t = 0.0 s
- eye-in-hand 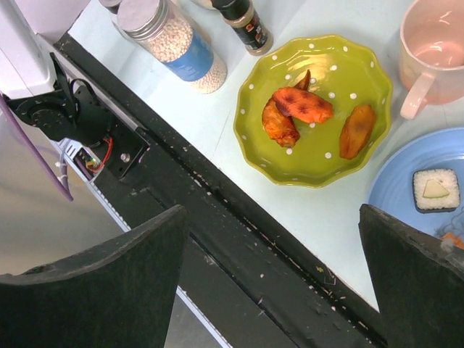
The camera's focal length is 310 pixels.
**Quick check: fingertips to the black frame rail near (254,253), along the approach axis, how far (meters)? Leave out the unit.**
0.087

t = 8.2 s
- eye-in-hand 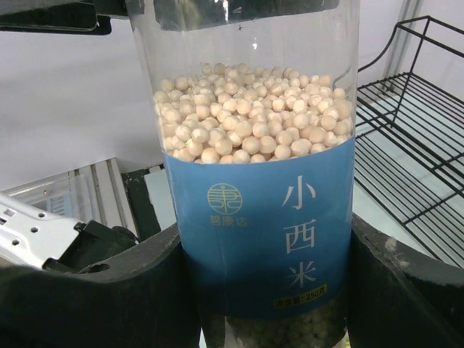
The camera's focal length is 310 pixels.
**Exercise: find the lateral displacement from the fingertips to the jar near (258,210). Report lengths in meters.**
left 0.003

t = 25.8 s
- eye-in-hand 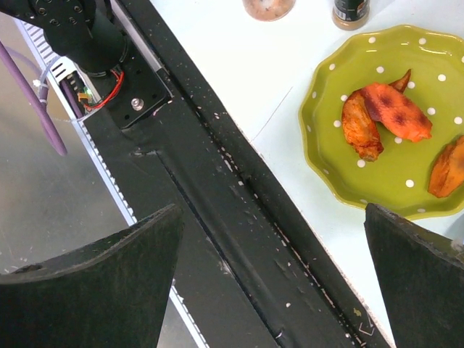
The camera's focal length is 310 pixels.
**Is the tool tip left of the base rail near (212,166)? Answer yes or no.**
no

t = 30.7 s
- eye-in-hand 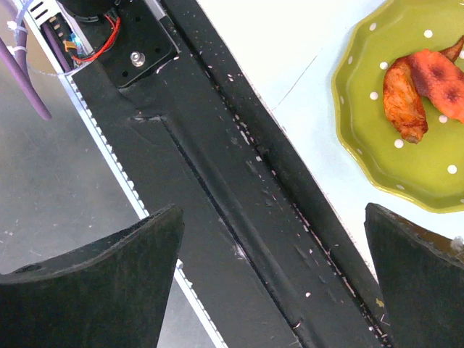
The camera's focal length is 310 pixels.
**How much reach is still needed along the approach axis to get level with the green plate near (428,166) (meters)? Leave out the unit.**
0.092

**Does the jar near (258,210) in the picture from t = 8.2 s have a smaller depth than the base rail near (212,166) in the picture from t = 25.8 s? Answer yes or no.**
yes

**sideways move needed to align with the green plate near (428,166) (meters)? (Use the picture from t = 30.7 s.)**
right 0.132

